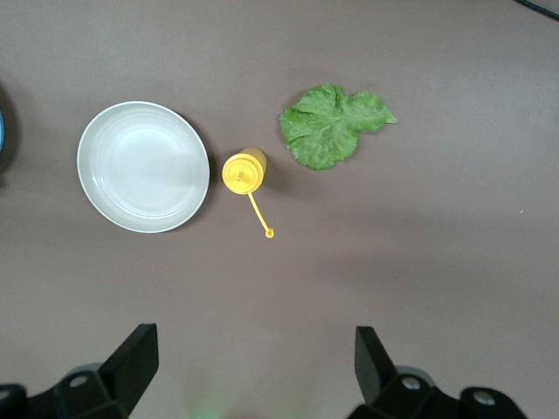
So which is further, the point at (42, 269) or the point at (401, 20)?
point at (42, 269)
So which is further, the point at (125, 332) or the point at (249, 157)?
point at (125, 332)
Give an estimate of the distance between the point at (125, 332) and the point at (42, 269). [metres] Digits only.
0.176
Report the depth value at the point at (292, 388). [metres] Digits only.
0.631
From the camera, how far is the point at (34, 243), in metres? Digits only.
0.558
